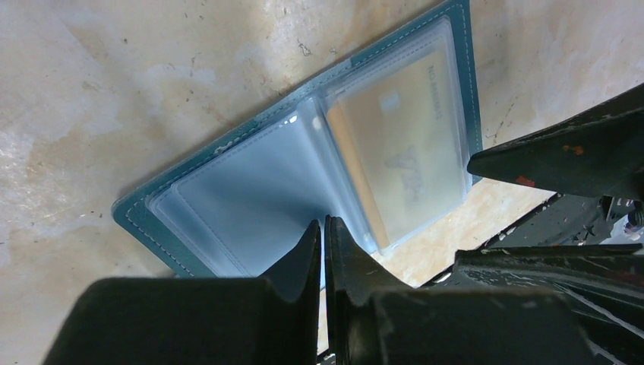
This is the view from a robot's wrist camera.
The spot at pixel <9, 214> has a depth from the camera of 100 millimetres.
Given the spot at pixel <32, 34> and the spot at pixel <313, 120>, the farther one from the lens is the spot at pixel <313, 120>.
The Euclidean distance from the spot at pixel <199, 80> to the spot at pixel <32, 34> measures 42 millimetres.
The depth of the spot at pixel <498, 283> is 133 millimetres.
The spot at pixel <219, 84> sits 111 millimetres from the camera.
The distance from the camera to the spot at pixel <74, 207> comes out to 108 millimetres.
Measured from the camera, the spot at pixel <199, 80> is 108 millimetres away.
